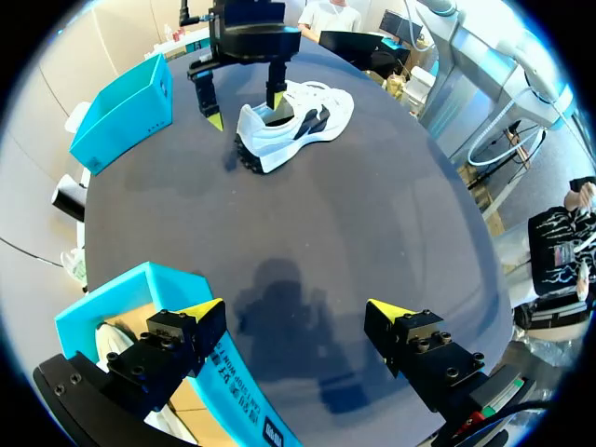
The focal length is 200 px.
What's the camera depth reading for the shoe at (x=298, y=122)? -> about 11 inches
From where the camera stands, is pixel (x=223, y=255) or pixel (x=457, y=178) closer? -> pixel (x=223, y=255)
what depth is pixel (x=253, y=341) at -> about 10 inches
